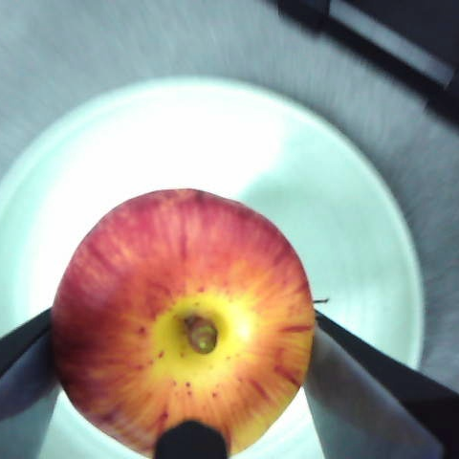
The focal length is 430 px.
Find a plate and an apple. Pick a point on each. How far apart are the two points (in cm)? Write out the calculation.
Plate: at (230, 139), depth ≈ 21.2 cm
Apple: at (184, 315), depth ≈ 10.1 cm
Gap across the image ≈ 6.8 cm
Depth gap = 21.2 − 10.1 = 11.1 cm
Straight-line distance = √(gap across the image² + depth gap²) = √(6.8² + 11.1²) = 13.0 cm
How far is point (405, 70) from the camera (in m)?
0.19
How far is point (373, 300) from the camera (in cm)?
19.6
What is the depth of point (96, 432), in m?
0.21
